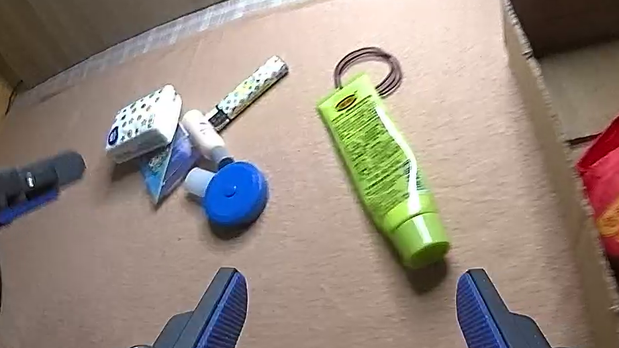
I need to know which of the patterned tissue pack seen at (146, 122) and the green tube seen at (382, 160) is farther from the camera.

patterned tissue pack

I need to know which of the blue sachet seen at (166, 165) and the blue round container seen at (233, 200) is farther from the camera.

blue sachet

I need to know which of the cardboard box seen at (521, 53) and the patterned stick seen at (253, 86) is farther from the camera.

patterned stick

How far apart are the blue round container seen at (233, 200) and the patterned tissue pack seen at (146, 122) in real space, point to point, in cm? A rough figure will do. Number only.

12

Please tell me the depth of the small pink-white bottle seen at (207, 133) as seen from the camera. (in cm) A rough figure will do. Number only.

32

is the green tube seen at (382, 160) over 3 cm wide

Yes

